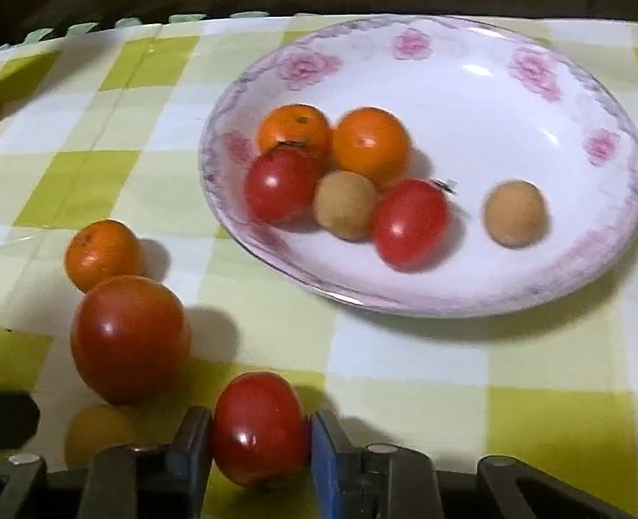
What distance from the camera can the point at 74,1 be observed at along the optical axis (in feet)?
1.177

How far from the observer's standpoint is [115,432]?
0.513 feet

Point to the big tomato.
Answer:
(131, 337)

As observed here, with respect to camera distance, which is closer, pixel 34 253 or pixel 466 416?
pixel 466 416

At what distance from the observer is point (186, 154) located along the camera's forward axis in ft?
0.869

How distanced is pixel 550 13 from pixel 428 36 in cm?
10.6

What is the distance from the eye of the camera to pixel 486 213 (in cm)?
19.8

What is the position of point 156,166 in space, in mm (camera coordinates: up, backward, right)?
(47, -261, -80)

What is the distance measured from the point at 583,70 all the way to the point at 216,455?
0.743ft

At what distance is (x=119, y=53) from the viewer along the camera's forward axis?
13.18 inches

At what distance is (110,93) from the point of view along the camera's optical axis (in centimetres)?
30.7

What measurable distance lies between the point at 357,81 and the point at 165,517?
22.9 centimetres

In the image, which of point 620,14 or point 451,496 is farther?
point 620,14

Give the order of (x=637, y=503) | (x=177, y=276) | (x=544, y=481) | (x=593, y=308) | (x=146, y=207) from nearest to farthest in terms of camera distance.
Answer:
1. (x=544, y=481)
2. (x=637, y=503)
3. (x=593, y=308)
4. (x=177, y=276)
5. (x=146, y=207)

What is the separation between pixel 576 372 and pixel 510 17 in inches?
9.39

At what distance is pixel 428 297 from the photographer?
0.183 metres

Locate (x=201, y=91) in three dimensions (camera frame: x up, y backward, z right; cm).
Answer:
(9.7, -29.7, -6.5)

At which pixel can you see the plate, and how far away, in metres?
[583,256], 0.171 metres

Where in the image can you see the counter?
(620, 373)

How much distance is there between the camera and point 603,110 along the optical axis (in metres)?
0.213
